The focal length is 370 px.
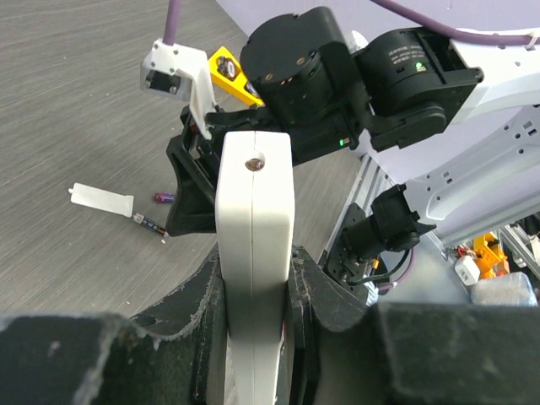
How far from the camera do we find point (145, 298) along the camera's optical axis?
1.203 ft

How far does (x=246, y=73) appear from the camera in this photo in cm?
23.8

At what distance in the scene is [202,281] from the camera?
0.099 meters

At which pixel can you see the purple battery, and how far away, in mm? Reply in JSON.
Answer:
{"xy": [163, 197], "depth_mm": 430}

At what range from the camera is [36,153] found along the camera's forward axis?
36.6cm

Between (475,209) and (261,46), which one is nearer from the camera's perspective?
(261,46)

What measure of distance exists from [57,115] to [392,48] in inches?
13.95

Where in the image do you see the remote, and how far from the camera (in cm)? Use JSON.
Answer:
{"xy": [255, 219], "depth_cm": 9.0}

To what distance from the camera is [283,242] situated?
0.095 m

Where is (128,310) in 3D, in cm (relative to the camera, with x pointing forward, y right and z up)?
(35.0, -13.7, -10.5)

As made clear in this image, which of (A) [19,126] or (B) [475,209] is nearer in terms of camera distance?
(A) [19,126]

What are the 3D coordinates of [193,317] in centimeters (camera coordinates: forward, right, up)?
(7.3, -1.5, -2.3)

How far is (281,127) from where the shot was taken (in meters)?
0.281

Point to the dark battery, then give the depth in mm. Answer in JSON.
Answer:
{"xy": [149, 224], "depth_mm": 404}

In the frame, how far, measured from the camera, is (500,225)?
2.666ft

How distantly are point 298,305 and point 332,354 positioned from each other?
0.117ft

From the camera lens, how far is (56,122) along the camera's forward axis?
15.64 inches

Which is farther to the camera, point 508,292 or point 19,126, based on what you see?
point 508,292

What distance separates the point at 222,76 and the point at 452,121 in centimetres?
42.0

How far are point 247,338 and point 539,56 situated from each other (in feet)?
1.027
